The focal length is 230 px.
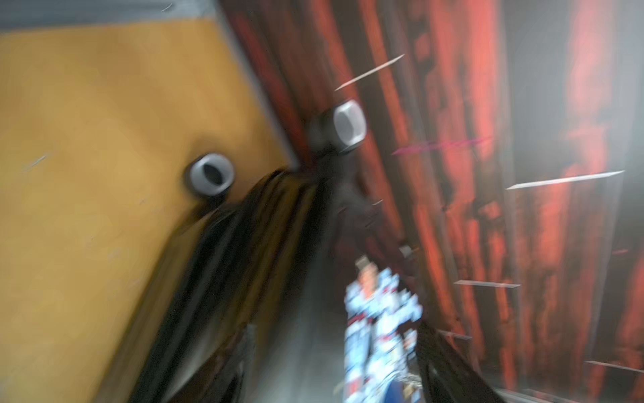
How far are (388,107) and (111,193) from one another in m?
0.392

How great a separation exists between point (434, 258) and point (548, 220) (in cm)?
20.4

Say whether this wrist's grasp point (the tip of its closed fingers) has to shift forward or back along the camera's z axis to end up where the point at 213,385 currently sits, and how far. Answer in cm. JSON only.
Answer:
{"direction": "back", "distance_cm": 2.5}

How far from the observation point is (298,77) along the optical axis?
1.327 feet

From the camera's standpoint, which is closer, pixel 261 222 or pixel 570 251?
pixel 261 222

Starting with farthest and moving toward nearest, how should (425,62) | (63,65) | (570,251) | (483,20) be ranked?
1. (570,251)
2. (425,62)
3. (483,20)
4. (63,65)

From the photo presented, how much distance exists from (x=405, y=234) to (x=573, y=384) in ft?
1.754

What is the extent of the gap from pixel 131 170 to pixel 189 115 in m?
0.110

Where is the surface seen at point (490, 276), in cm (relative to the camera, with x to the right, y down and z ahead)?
(34.4, 14.5, 46.4)

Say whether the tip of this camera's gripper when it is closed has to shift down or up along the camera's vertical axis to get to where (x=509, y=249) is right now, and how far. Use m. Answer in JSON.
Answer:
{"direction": "down", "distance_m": 0.034}

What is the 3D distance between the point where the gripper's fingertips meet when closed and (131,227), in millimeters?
286

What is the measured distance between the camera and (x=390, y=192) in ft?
1.496

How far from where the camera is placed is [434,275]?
0.533 meters

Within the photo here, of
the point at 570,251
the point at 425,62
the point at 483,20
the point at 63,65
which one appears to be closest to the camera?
the point at 63,65

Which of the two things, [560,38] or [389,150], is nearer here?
[560,38]

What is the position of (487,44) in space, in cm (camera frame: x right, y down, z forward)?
(20.5, -18.3, 28.2)

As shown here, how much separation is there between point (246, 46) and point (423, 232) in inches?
19.06

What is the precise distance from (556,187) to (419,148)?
0.198m

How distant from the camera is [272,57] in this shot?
1.324 ft

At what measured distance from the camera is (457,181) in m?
0.390

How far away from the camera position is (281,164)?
1.548 feet

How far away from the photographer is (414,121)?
1.205 ft

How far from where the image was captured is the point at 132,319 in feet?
0.849

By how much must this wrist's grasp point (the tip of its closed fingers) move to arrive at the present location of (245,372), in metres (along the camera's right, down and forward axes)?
(-0.033, 0.016, -0.002)

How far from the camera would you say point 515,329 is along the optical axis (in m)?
0.516

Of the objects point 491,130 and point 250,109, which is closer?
point 491,130

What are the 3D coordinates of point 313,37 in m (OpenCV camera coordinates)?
(-0.018, -0.245, 0.361)
